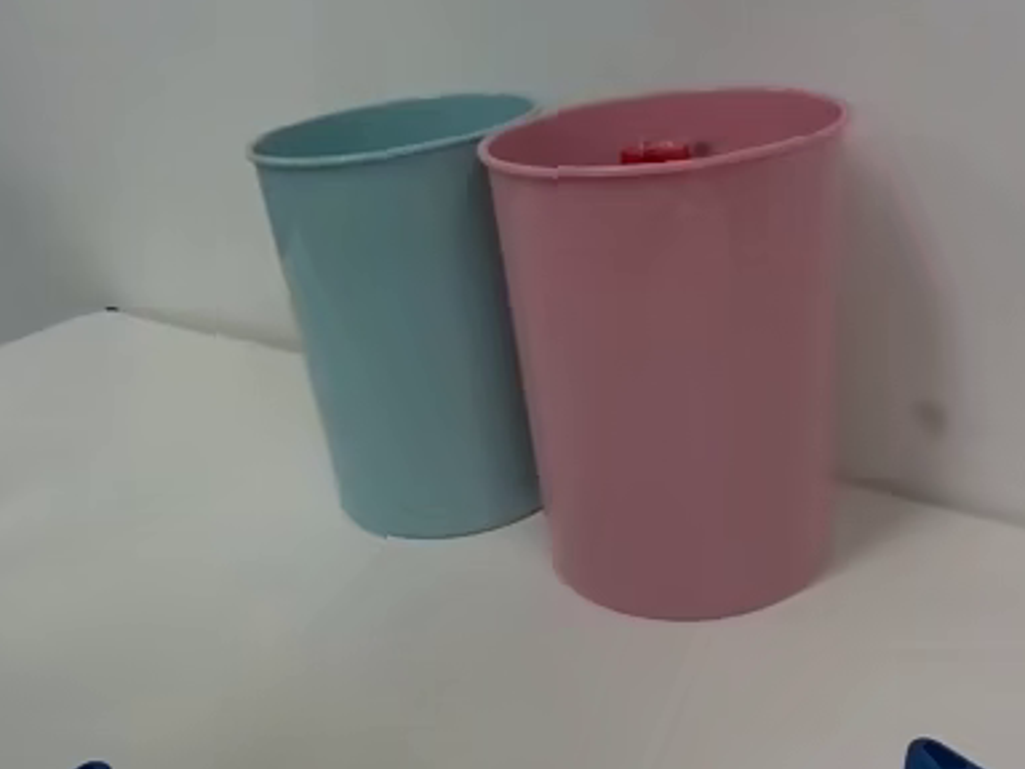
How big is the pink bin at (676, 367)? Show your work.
Physical span ≈ 26.5 cm
Edge pixels: (663, 94), (663, 615)
Span in the image = 615 − 94 = 521 px
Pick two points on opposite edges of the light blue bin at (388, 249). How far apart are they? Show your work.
Physical span ≈ 26.1 cm
Edge pixels: (390, 104), (399, 536)
Span in the image = √((399 − 390)² + (536 − 104)²) = 432 px
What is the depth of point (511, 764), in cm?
44.2
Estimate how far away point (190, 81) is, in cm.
84.3
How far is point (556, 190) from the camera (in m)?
0.42
